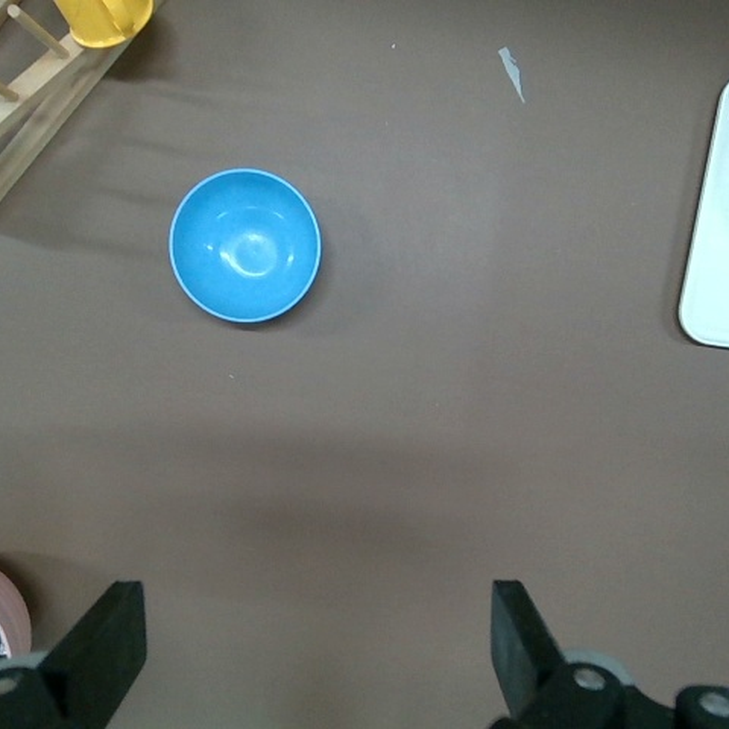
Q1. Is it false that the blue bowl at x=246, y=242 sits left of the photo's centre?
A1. No.

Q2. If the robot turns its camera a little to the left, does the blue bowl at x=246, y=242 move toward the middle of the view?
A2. Yes.

